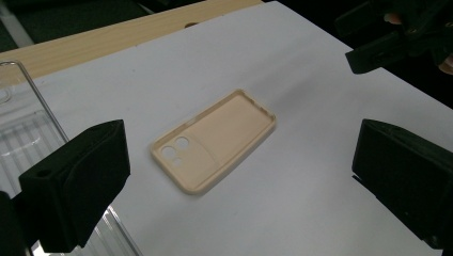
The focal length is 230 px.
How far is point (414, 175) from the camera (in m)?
0.068
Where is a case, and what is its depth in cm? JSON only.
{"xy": [214, 142], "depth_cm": 30.0}
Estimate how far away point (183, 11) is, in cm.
50.4
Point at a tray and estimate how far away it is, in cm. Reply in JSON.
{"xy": [21, 132], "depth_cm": 25.5}
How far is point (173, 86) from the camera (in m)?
0.342
